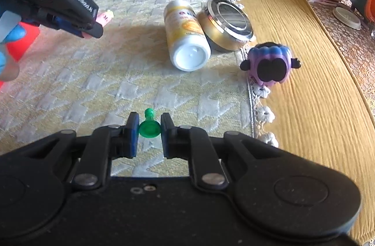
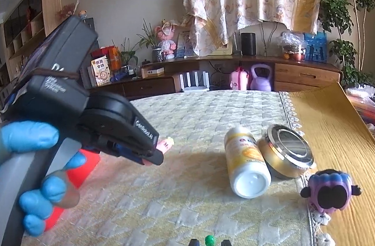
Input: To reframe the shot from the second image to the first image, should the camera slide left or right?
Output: right
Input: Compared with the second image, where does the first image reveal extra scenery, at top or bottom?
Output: bottom
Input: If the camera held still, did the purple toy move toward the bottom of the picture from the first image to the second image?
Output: yes
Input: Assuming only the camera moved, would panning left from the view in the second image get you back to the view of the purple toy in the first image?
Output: no
